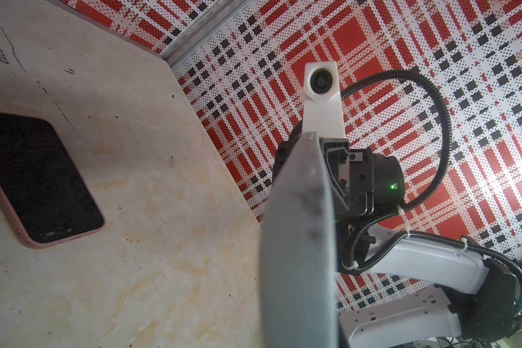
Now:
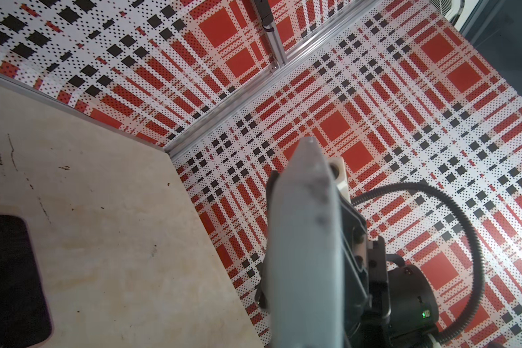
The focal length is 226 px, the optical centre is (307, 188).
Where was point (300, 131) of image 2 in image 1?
[310, 41]
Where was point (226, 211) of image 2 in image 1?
[232, 129]
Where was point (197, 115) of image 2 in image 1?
[194, 14]
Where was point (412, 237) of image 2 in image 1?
[413, 162]
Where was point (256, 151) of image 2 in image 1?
[262, 63]
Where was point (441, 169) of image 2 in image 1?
[456, 93]
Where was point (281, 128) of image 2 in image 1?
[289, 36]
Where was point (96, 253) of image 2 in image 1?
[121, 160]
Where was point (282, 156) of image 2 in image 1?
[290, 71]
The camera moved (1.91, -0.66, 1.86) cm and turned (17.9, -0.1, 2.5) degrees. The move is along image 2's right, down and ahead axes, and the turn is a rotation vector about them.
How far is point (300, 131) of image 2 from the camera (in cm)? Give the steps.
Same point in image 1: (310, 41)
Lens distortion: small, but non-square pixels can throw off triangulation
Depth by eye ≈ 70.4 cm
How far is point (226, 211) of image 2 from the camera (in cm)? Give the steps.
Same point in image 1: (232, 129)
Lens distortion: small
With the camera's turn undone = (232, 129) rotated by (-17.9, 0.1, -2.5) degrees = (234, 204)
Shift in x = 234 - 226 = 8 px, too small to triangulate
Depth by eye ≈ 70.6 cm
